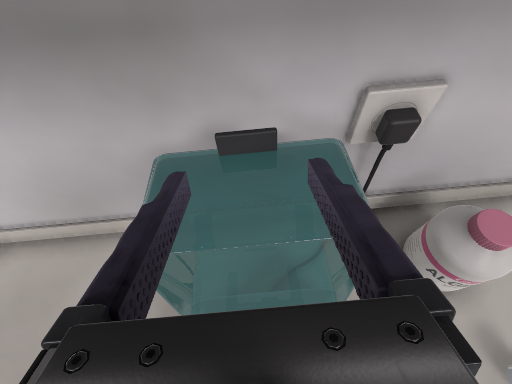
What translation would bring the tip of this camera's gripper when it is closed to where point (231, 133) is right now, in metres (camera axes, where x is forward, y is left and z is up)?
(0.043, 0.014, 0.037)

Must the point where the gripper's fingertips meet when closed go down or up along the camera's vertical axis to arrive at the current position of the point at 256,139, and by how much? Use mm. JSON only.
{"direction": "up", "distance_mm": 33}

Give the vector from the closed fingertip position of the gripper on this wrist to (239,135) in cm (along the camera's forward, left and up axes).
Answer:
(4.3, 0.8, 3.5)

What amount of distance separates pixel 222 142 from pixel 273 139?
0.041 m

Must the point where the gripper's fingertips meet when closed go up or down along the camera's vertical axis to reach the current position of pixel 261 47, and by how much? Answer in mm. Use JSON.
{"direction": "up", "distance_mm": 118}

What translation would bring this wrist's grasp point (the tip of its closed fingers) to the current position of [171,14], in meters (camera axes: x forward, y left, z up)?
(0.039, 0.060, 0.128)

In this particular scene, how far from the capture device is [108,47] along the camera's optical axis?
225 mm

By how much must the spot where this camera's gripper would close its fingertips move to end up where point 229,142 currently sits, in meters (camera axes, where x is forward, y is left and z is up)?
(0.047, 0.016, 0.030)

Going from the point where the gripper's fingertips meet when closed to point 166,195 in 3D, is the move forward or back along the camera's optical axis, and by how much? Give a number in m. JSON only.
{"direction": "back", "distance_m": 0.031}

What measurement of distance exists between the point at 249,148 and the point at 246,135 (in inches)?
0.54

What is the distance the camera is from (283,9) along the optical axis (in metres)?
0.210

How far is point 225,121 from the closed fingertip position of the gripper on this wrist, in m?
0.162

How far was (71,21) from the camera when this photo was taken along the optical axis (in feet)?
0.675

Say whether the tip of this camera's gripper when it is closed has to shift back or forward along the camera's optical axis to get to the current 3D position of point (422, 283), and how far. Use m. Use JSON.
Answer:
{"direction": "back", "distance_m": 0.094}

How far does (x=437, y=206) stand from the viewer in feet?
1.752

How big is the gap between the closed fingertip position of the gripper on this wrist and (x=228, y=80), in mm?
139

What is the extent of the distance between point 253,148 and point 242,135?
0.64 inches

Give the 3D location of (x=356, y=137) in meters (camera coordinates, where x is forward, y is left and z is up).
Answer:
(0.335, -0.126, 0.068)

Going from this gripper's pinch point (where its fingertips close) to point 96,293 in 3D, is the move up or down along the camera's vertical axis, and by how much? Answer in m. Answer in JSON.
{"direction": "down", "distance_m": 0.041}

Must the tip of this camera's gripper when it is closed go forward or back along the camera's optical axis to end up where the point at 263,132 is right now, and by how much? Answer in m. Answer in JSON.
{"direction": "forward", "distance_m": 0.042}
